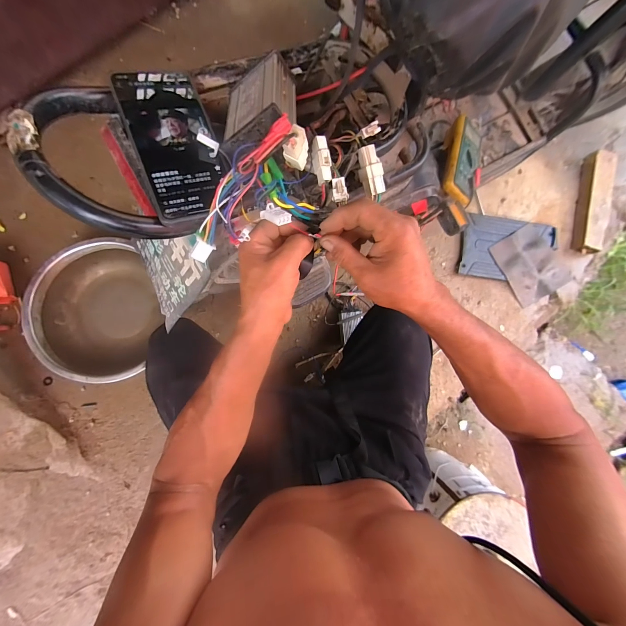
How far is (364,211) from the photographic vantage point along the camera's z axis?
0.832ft

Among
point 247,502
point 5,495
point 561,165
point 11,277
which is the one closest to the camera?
point 247,502

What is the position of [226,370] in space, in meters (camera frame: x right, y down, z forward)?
(-0.094, 0.063, 0.301)

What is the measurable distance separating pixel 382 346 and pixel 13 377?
3.277ft

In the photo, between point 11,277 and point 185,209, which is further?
point 11,277

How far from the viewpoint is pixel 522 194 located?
101.6cm

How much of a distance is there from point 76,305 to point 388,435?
0.90 m

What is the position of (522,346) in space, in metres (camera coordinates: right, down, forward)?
(0.762, 0.123, 1.004)

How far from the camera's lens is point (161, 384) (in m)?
0.55

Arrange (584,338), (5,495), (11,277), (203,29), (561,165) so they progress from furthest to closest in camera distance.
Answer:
(584,338) → (561,165) → (203,29) → (11,277) → (5,495)

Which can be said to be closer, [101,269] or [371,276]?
[371,276]

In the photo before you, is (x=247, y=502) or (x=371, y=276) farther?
(x=247, y=502)

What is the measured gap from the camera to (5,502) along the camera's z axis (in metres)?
0.74

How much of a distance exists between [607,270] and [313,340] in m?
1.47

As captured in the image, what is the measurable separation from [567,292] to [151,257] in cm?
131.1

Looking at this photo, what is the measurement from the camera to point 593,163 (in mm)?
1022

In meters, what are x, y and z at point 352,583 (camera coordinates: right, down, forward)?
(0.030, 0.210, 0.214)

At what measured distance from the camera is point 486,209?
1.00 metres

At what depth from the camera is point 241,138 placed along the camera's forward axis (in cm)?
26.0

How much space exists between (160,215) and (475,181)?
66.4cm

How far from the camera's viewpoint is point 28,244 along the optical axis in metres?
0.83

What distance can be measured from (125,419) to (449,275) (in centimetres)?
111.8

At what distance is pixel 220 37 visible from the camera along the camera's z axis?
964mm
